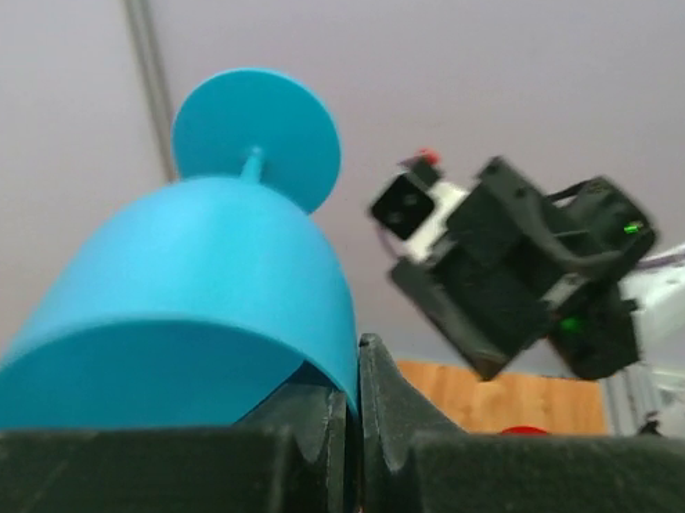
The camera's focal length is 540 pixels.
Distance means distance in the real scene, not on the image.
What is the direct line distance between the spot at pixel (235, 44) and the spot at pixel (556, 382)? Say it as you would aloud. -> Seven hundred thirty millimetres.
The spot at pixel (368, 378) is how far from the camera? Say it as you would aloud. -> One hundred four millimetres.
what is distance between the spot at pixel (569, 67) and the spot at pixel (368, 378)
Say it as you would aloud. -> Seven hundred twenty-five millimetres.
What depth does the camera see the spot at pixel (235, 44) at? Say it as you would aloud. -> Eight hundred seventeen millimetres.
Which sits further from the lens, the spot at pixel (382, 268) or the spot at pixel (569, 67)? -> The spot at pixel (382, 268).
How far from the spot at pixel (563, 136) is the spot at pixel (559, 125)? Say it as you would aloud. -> Seventeen millimetres.
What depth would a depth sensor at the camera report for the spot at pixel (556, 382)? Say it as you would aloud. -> Eight hundred sixty-five millimetres.
